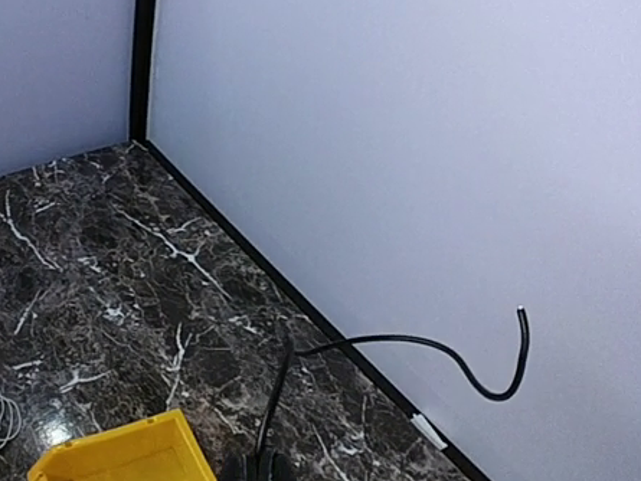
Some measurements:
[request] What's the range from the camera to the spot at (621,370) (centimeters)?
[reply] 43.8 cm
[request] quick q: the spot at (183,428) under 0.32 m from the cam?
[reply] Nope
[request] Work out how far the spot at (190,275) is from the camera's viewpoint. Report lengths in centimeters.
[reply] 72.6 cm
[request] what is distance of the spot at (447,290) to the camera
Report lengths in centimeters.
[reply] 57.6 cm
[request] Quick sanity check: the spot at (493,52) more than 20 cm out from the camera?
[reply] Yep
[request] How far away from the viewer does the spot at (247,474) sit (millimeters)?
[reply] 84 mm
